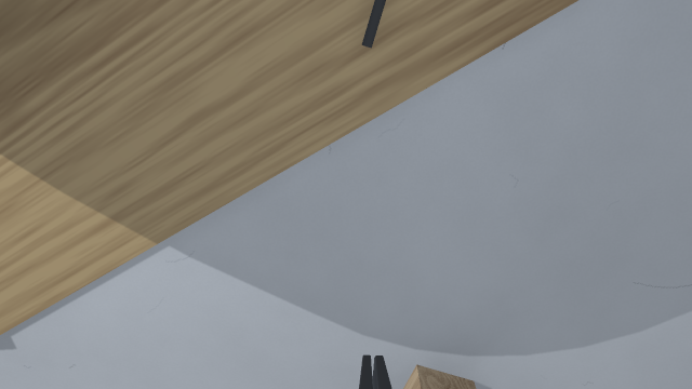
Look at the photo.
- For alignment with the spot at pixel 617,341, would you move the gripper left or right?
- Right!
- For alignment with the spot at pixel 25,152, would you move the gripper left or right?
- Left!
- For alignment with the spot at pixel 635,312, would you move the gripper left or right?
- Right!
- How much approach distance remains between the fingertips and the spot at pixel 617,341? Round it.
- Still 6 cm.
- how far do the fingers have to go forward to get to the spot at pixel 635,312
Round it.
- 6 cm forward.
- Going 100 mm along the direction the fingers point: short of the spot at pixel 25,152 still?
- No
